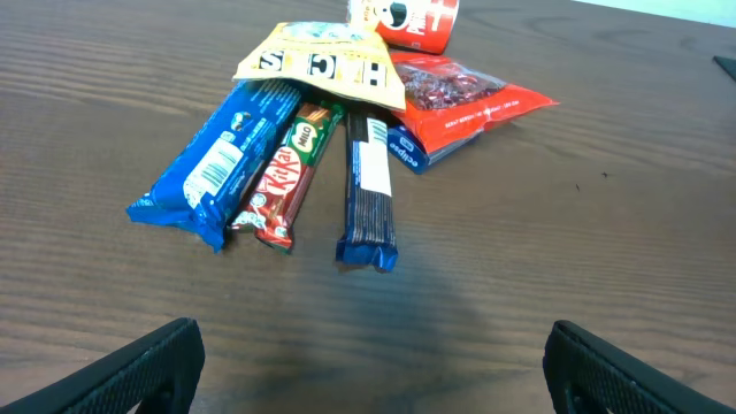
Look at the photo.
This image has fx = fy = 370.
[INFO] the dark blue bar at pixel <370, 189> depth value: 24.4 cm.
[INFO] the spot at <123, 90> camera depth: 29.0 cm.
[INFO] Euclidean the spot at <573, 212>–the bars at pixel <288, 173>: 21.8 cm.
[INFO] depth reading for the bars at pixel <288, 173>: 23.9 cm.
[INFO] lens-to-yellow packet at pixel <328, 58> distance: 26.1 cm.
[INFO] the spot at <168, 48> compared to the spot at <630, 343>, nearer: The spot at <630, 343>.
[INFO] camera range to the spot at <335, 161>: 28.1 cm.
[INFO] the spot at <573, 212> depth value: 28.9 cm.
